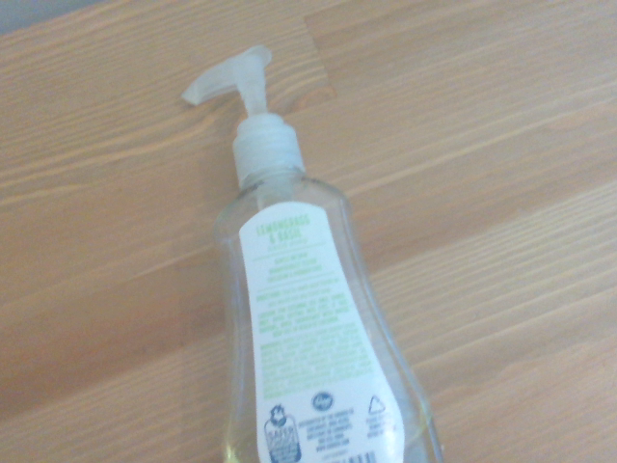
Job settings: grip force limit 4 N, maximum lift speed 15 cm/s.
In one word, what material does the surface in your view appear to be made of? Wood
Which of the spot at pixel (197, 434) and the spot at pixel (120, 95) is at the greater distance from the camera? The spot at pixel (120, 95) lies farther out.
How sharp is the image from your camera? Soft and somewhat blurry
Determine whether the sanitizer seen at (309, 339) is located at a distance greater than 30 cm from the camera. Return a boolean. False
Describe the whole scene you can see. A clear pump bottle with a white pump top lies on a wooden surface with visible grain. Its white label has green text and some dark blue print near the bottom. A small bluish-grey area shows in the top left corner.
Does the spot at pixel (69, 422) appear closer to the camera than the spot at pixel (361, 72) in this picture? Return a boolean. True
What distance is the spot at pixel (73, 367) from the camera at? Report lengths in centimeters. 23.4 cm from the camera.
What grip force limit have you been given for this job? 4 N
